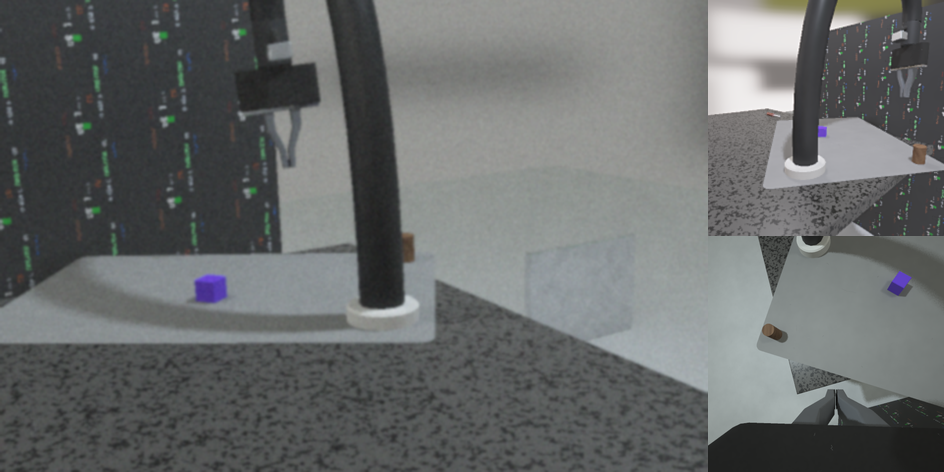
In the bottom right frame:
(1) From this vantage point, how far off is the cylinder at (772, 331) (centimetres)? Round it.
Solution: 29 cm
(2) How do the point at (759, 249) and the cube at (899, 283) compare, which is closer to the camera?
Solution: The cube at (899, 283)
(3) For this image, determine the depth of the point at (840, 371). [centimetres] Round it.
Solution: 30 cm
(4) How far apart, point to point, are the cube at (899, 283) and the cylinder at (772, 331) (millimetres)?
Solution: 304 mm
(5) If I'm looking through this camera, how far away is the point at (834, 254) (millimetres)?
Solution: 342 mm
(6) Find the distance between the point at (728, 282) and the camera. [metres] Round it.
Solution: 1.33 m
